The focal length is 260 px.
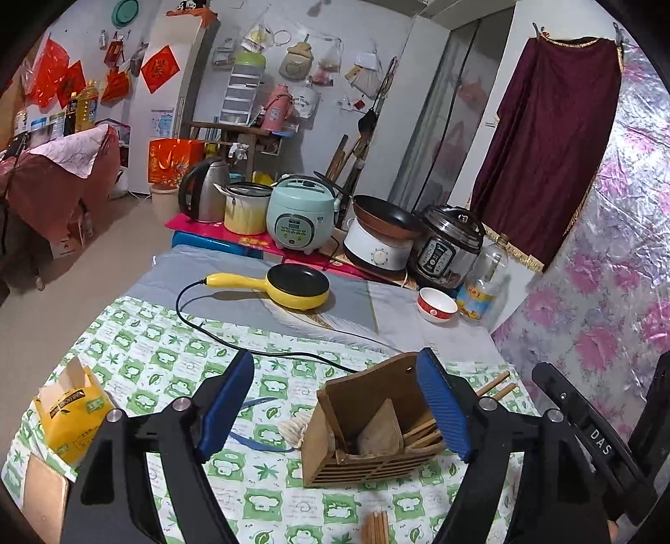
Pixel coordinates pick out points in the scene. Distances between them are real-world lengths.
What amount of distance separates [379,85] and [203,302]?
2.171 meters

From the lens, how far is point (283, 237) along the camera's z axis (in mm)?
742

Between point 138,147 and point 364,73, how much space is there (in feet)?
6.730

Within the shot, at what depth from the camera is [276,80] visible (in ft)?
5.233

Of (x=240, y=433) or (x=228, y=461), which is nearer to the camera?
(x=228, y=461)

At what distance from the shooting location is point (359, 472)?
22.6 centimetres

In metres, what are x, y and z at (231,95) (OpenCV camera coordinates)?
(-0.759, -1.381, 1.381)

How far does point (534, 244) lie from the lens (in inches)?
23.37

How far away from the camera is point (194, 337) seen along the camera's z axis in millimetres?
399

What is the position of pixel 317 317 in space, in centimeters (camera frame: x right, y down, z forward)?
(-4.2, 7.2, 57.4)

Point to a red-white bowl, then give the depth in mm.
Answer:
(436, 303), 672 mm

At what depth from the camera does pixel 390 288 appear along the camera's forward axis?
0.787m

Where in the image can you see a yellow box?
(72, 414)

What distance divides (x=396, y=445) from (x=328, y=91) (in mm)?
2333

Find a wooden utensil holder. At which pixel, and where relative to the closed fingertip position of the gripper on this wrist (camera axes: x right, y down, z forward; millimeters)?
[359, 435], offset (28, 144, 138)

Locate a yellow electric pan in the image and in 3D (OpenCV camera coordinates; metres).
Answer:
(293, 286), at (-0.095, 0.004, 0.572)

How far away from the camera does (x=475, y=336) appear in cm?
67.3

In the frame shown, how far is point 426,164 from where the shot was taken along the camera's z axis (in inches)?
79.47

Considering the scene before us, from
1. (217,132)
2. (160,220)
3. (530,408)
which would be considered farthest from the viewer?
(217,132)

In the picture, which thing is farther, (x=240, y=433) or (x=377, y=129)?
(x=377, y=129)

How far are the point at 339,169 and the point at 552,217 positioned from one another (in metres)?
1.867
